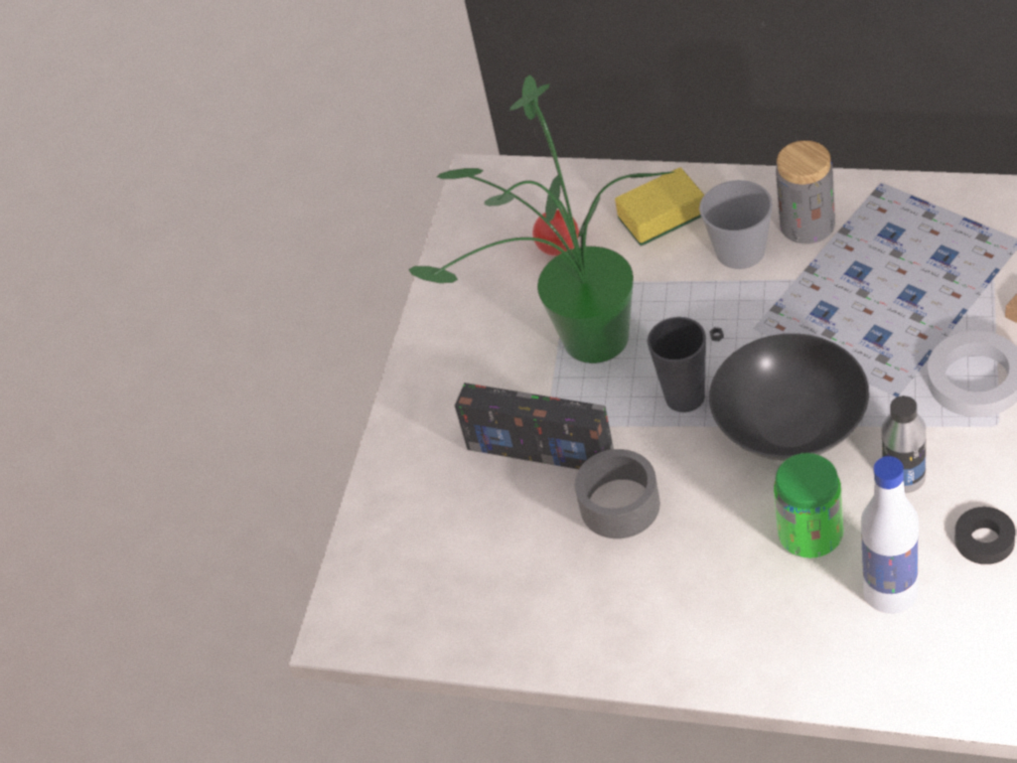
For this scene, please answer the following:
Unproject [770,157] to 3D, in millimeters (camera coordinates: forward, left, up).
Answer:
(2892, -387, 332)

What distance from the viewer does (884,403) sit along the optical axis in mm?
2347

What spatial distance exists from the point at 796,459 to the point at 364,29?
94.87 inches

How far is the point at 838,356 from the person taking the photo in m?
2.346

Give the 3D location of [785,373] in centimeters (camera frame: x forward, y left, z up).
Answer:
(238.1, -33.7, 1.0)

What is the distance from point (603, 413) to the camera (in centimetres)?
229.7

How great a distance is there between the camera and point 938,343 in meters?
2.392

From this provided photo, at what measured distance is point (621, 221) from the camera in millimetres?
2604

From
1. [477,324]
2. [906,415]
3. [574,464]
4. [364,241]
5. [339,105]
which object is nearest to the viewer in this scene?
[906,415]

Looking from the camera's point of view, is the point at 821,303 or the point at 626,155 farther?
the point at 626,155

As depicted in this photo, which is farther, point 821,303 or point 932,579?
point 821,303

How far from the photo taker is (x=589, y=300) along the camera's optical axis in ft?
7.819

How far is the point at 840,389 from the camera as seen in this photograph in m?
2.346

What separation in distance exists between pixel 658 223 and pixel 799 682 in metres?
0.697

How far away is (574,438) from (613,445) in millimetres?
71

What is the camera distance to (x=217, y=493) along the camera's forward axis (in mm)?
3567

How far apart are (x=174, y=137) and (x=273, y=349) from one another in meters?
0.691
